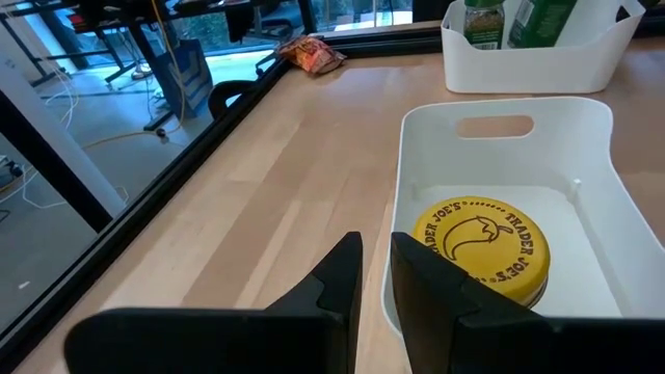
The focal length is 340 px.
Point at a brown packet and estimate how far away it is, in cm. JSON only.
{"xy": [306, 51], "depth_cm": 59.1}
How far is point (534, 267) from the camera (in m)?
0.112
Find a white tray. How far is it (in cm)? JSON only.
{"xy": [572, 68], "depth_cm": 36.7}
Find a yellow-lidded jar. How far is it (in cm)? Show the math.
Pixel: (483, 235)
Opposite edges: (436, 203), (547, 277)
Size in the image = sqrt((547 - 436)**2 + (277 - 203)**2) = 133 px
Physical size ~ 4.7 cm
Depth = focal length * physical size / size in the image = 340 * 4.7 / 133 = 12.0 cm
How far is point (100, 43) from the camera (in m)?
3.510
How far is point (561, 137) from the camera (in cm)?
25.2
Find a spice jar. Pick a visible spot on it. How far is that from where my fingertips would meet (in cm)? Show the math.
Where the fingertips would meet: pixel (366, 249), depth ~ 11.0 cm
Spice jar: pixel (485, 17), depth ~ 39.2 cm
Ahead = object depth - fingertip depth = 39.2 - 11.0 = 28.2 cm
Right of the fingertips ~ 16.6 cm
Down from the fingertips ~ -22.2 cm
Straight-line distance = sqrt(ahead**2 + right**2 + down**2) = sqrt(28.2**2 + 16.6**2 + (-22.2)**2) = 39.5 cm
